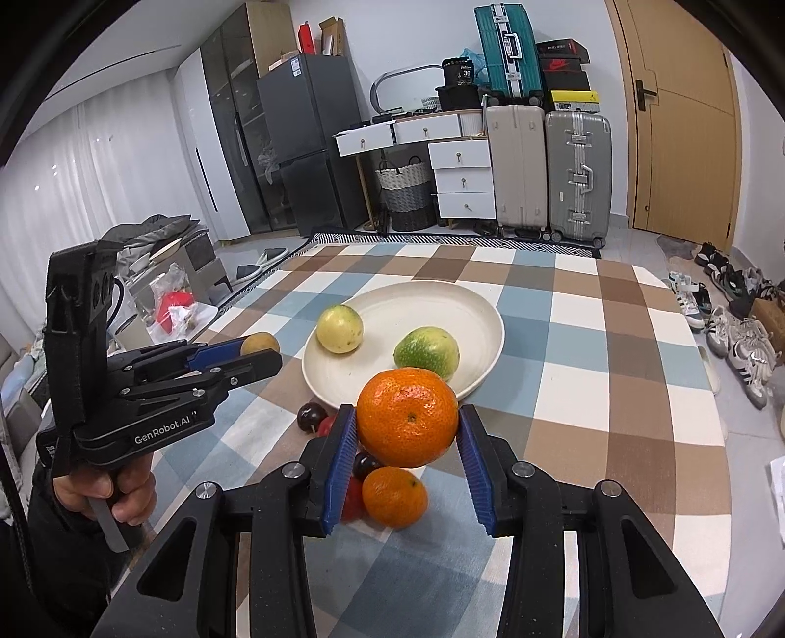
[request] The orange @ 407,411 width?
[A] 66 mm
[B] 13 mm
[C] 38 mm
[D] 22 mm
[reply] C
[request] Before the grasp: does the yellow-green fruit @ 339,326 fit within a 70 mm grip aperture?
[A] Yes
[B] No
[reply] A
[request] Estimate depth: the fridge @ 309,100.
[A] 2012 mm
[B] 1018 mm
[C] 1431 mm
[reply] C
[request] Estimate depth: the yellow-green fruit @ 339,326.
[A] 286 mm
[B] 517 mm
[reply] A
